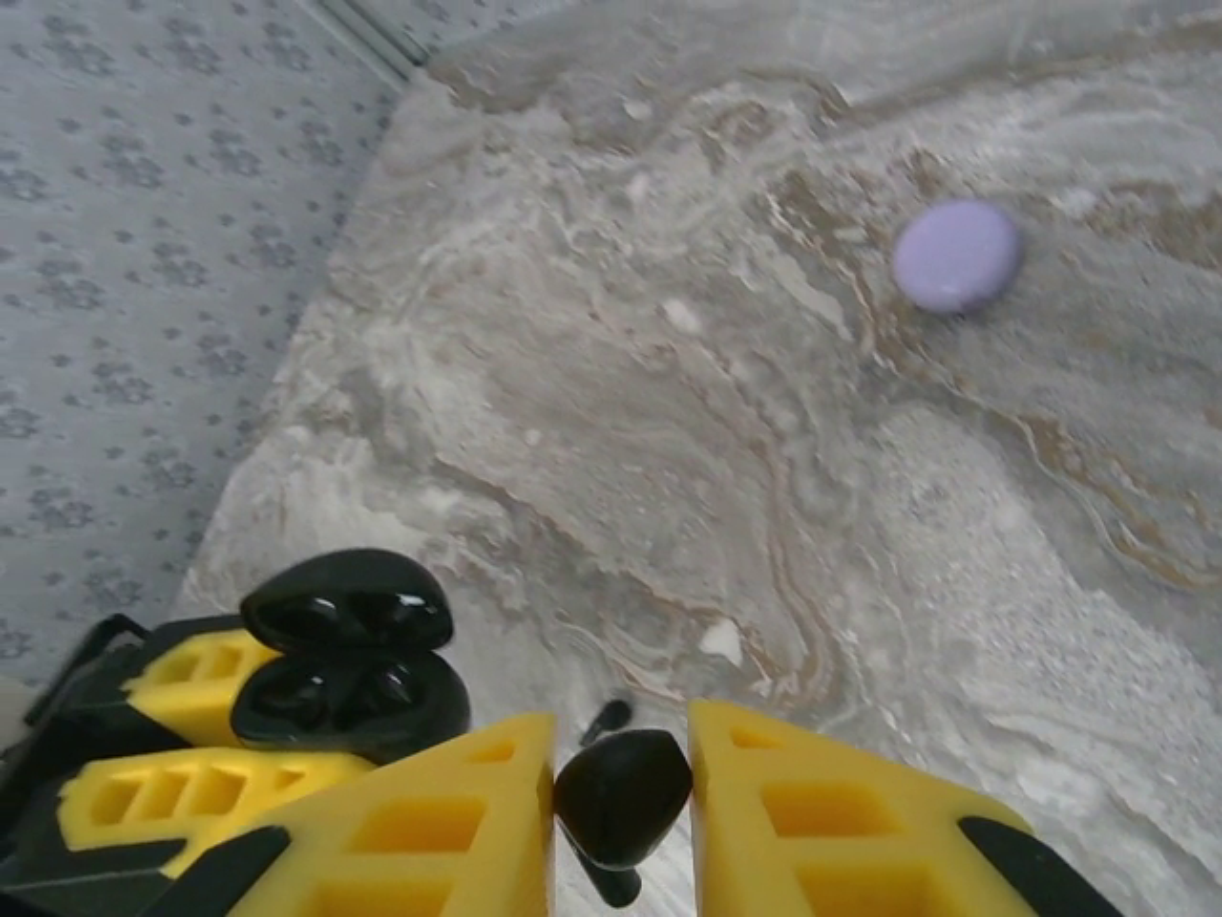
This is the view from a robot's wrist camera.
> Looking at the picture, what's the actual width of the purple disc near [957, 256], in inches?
1.9in
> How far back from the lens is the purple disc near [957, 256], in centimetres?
30.7cm
